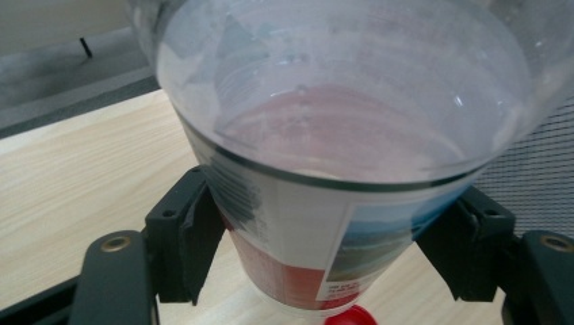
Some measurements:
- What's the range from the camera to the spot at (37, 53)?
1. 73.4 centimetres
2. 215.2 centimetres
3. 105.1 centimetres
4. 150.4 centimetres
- 4. 150.4 centimetres
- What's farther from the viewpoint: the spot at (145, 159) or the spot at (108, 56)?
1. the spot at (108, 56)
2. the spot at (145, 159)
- 1. the spot at (108, 56)
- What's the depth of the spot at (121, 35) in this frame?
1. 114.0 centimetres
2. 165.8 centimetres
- 2. 165.8 centimetres
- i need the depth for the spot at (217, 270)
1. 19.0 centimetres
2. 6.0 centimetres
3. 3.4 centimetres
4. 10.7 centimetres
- 1. 19.0 centimetres
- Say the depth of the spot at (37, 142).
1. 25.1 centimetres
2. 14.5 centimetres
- 1. 25.1 centimetres
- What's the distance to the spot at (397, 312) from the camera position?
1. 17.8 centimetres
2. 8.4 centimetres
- 1. 17.8 centimetres
